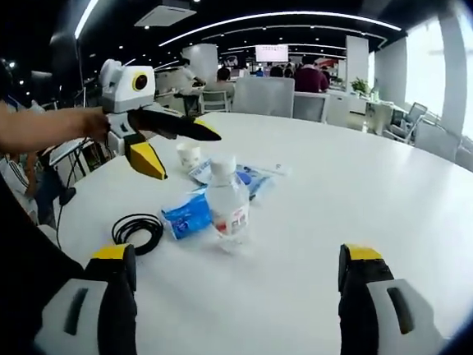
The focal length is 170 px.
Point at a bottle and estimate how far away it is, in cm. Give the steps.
Position in the image: (227, 193)
Edge pixels: (210, 207), (249, 196)
Span in pixels = √((249 − 210)² + (207 − 196)²) = 41 px
Actual span ≈ 5.5 cm
Distance from the camera = focal length × actual span ÷ span in pixels = 170 × 5.5 ÷ 41 = 22.8 cm
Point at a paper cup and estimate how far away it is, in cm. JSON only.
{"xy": [188, 150], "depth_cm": 49.0}
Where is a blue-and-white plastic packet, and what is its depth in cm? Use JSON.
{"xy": [188, 218], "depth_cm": 33.6}
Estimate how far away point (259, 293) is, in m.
0.219
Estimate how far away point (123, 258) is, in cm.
7.5
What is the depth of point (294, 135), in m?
0.767
